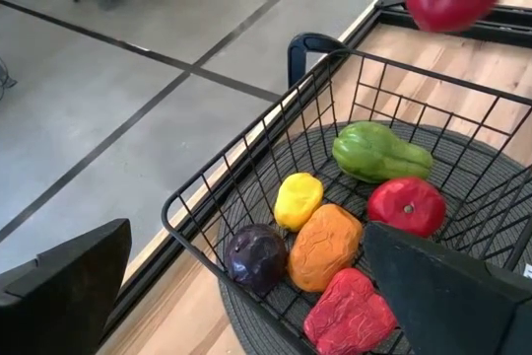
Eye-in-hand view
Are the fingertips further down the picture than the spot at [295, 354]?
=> no
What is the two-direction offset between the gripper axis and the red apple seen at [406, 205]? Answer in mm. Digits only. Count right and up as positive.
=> (+160, -70)
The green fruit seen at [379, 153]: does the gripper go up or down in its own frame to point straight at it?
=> down
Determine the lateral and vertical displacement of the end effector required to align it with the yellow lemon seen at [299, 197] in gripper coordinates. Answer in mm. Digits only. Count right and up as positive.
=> (+68, -79)
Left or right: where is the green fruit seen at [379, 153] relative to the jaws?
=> right
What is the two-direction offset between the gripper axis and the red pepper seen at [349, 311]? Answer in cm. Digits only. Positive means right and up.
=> (+9, -13)
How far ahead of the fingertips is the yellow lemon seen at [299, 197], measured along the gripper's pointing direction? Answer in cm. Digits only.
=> 22
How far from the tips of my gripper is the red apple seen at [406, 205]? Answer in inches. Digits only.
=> 10
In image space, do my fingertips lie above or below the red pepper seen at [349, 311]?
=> above
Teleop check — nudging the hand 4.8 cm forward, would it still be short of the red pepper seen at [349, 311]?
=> yes
